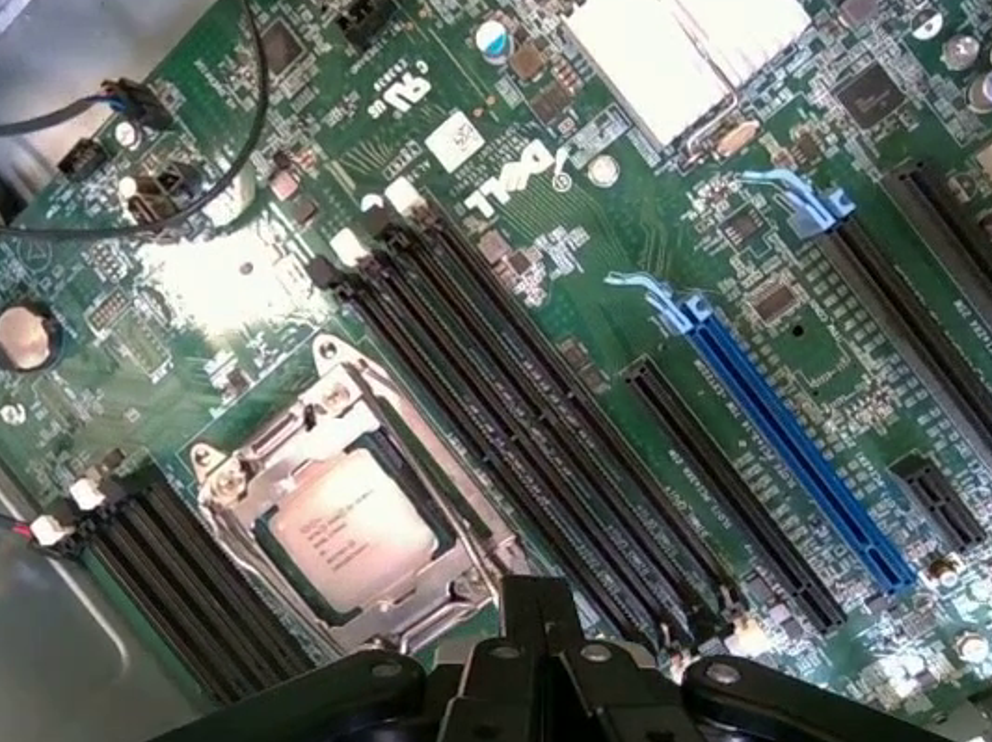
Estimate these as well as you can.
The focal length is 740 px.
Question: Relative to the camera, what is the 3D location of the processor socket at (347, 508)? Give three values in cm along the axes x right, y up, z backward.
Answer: (-3.8, -3.3, -21.8)

